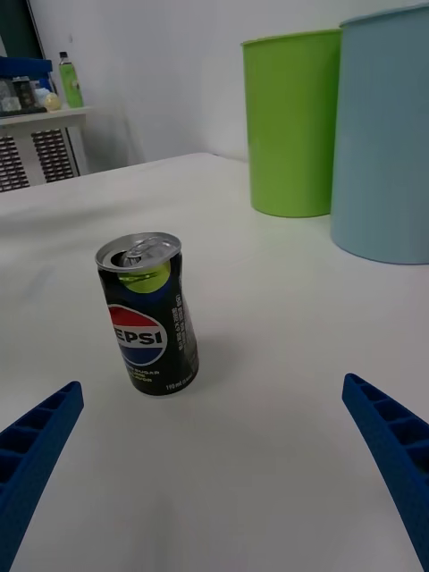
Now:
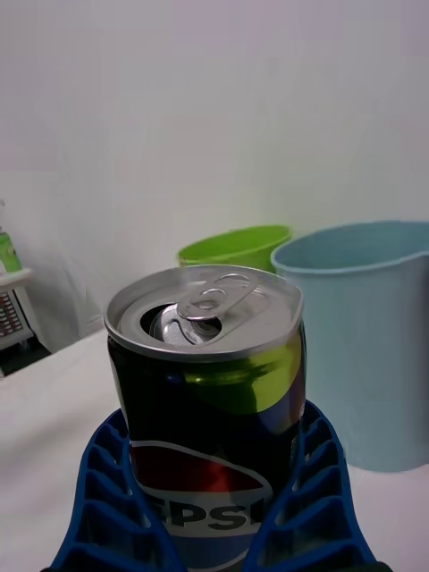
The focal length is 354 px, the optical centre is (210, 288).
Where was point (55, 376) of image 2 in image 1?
[104, 183]
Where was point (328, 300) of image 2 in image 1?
[389, 50]
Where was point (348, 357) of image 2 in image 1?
[389, 125]
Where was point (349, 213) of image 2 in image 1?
out of view
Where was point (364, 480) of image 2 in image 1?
[367, 265]
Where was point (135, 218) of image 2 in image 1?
[205, 41]
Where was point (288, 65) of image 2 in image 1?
out of view
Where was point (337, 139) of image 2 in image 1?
out of view
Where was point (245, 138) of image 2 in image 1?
out of view
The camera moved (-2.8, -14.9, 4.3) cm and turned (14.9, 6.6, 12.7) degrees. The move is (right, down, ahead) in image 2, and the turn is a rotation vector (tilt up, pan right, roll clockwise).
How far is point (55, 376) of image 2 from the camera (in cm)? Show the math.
Same point in image 1: (104, 183)
Lens distortion: small
Without the rotation = (104, 183) rotated by (-14.9, -6.6, -12.7) degrees = (51, 305)
Shift in y = 305 - 376 = -71 px
Pixels from centre = 305 - 288 = 17 px
Depth = (focal length · move down - pixels from centre · move ahead) / shift = (354 · (-14.9) - 17 · 4.3) / (-71) = (-5274.6 - 73.1) / (-71) = -5347.7 / (-71) = 75.3 cm
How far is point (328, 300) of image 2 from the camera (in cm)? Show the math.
Same point in image 1: (389, 50)
Lens distortion: too large to triangulate
Depth by eye ≈ 30.1 cm
